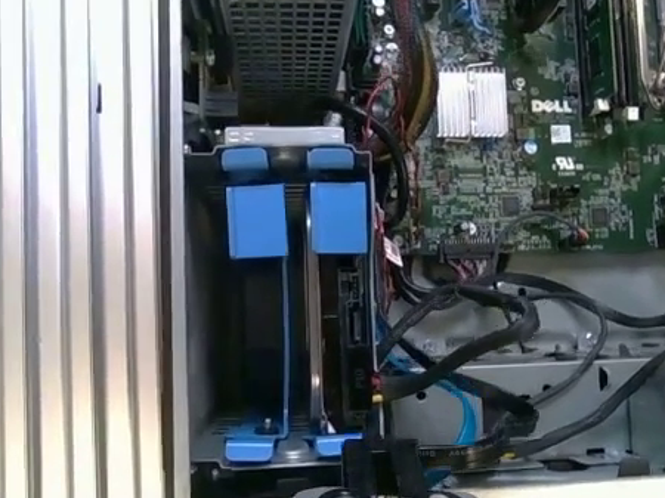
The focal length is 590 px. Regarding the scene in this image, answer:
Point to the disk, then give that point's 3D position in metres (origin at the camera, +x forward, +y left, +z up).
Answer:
(343, 325), at (0.214, -0.004, -0.028)

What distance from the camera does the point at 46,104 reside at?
365mm

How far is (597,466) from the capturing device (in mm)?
255

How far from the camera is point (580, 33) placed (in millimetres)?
376

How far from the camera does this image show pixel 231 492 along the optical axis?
0.628 feet

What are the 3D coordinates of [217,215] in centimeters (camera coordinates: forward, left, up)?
(24.5, 4.8, 1.4)

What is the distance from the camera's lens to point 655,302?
379mm

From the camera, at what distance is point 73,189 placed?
0.359 meters

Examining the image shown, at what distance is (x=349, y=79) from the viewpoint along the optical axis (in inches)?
14.11

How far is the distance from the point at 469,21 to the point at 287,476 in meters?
0.300

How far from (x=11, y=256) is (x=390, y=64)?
0.257 metres

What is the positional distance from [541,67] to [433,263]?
144mm

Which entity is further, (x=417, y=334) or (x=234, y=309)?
(x=417, y=334)

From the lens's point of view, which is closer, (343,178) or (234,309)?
(343,178)

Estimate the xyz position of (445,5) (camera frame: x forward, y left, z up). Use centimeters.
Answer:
(37.6, -7.1, 15.3)

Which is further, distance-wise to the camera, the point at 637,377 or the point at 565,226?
the point at 565,226

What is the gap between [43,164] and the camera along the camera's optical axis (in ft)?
1.178

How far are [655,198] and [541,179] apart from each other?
0.256 ft
